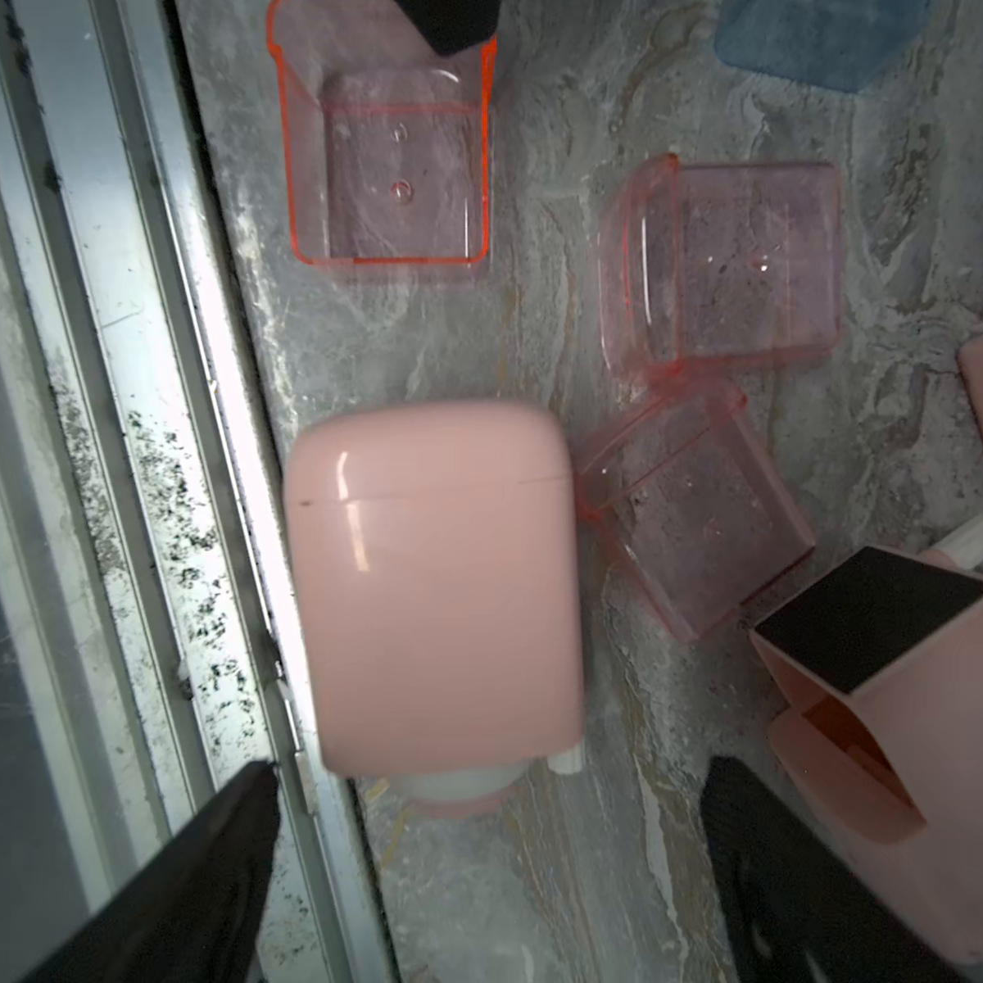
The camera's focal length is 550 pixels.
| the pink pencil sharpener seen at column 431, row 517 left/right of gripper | Left. |
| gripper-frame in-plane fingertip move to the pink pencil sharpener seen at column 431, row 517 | Left: 0.5 in / up: 1.4 in. |
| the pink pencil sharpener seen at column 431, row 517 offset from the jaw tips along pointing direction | 1.1 in. |
